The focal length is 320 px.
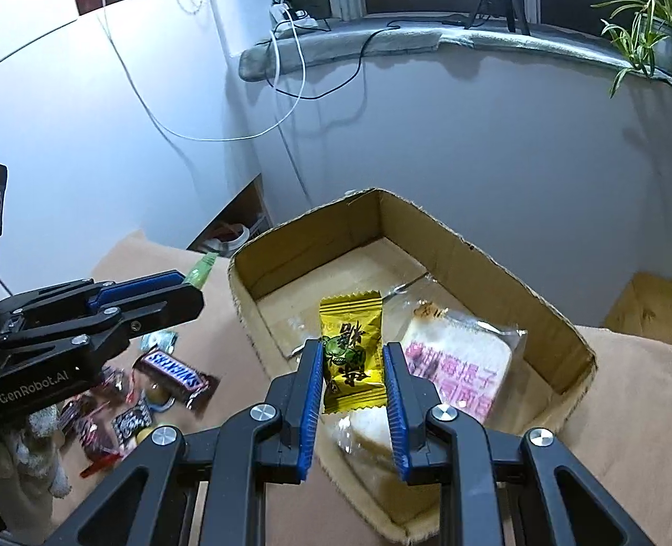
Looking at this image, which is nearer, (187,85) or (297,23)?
(187,85)

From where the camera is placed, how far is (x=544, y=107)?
411 millimetres

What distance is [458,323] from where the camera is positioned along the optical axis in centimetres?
20.7

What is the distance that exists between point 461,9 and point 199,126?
3.473 ft

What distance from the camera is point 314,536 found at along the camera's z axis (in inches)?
6.45

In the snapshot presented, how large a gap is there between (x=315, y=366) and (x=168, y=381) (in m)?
0.206

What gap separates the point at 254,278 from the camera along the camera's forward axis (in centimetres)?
30.0

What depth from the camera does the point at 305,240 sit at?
12.23 inches

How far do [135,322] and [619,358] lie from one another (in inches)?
13.72

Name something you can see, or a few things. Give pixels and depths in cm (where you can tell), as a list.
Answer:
- potted plant (657, 37)
- yellow candy (351, 352): 11.4 cm
- open cardboard box (505, 274): 21.2 cm
- tan-covered table (636, 410)

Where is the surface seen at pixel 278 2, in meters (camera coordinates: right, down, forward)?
(-0.160, -0.702, 0.616)

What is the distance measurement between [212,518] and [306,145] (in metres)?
0.722

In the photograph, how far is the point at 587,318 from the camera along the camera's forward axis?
2.178 feet

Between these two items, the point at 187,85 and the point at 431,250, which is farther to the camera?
the point at 187,85

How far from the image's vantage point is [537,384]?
20.2cm

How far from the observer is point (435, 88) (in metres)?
0.481

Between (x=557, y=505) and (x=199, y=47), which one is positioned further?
(x=199, y=47)

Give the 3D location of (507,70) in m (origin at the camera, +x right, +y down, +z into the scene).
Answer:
(0.277, -0.333, 0.399)
